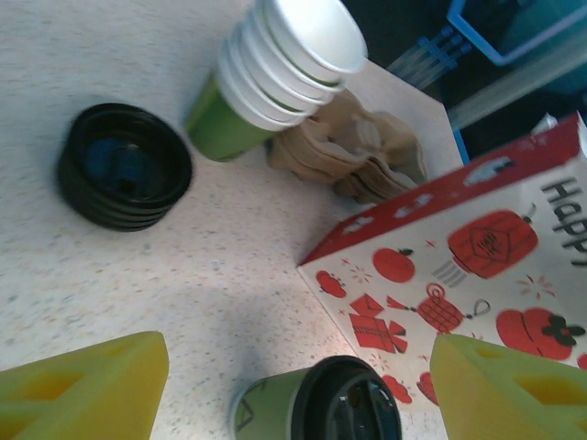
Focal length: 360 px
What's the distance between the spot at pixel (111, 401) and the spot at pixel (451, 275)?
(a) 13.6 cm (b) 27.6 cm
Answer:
b
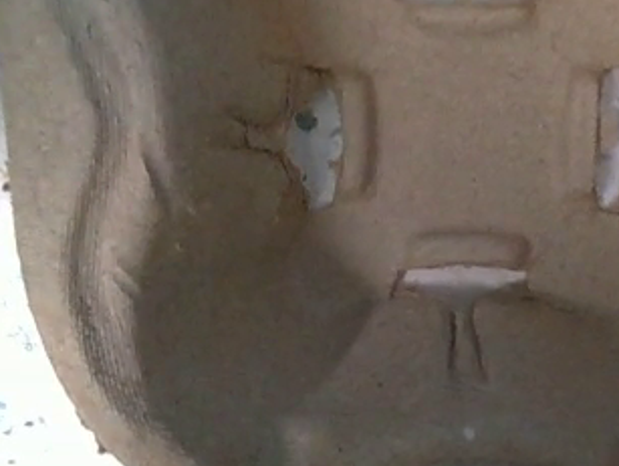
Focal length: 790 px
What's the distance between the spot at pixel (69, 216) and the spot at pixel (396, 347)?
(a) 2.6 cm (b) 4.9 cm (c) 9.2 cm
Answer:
b
